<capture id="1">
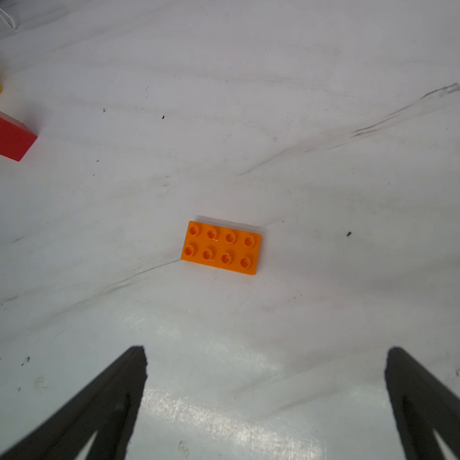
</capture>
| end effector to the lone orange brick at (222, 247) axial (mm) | 119 |
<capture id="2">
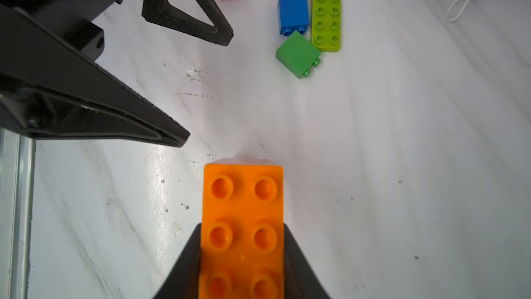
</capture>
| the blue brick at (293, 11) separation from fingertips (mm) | 220 |
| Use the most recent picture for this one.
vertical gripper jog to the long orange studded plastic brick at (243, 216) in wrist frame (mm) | 30 up |
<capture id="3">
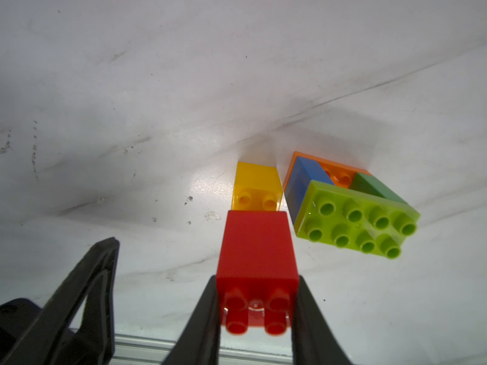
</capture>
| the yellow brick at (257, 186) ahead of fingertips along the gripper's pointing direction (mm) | 48 |
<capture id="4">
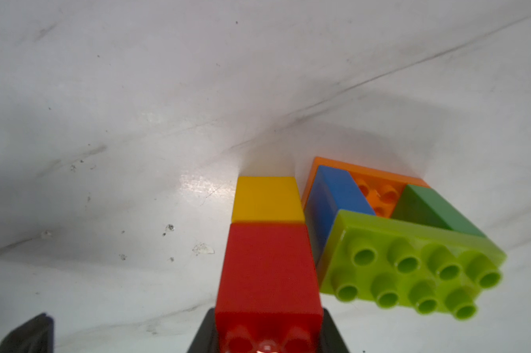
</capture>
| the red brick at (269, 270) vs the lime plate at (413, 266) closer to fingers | red brick |
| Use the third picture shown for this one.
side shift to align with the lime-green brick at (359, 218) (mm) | 55 to the right |
